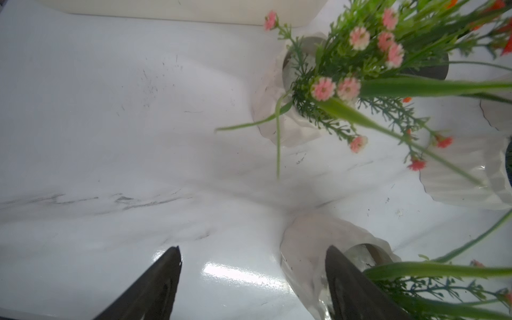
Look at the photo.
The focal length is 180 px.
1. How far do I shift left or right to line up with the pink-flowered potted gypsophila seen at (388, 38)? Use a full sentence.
Centering the tool tip on the pink-flowered potted gypsophila seen at (388, 38) calls for a sideways translation of 6.9 cm right.
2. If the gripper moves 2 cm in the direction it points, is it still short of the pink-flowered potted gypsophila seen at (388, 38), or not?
Yes.
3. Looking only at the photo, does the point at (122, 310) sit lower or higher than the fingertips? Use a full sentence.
The point at (122, 310) is lower in the photo.
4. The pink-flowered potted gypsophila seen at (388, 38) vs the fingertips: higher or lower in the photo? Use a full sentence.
In the photo, the pink-flowered potted gypsophila seen at (388, 38) appears higher than the fingertips.
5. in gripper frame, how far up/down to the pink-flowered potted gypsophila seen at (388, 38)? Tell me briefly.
You'd move 9.7 cm up.
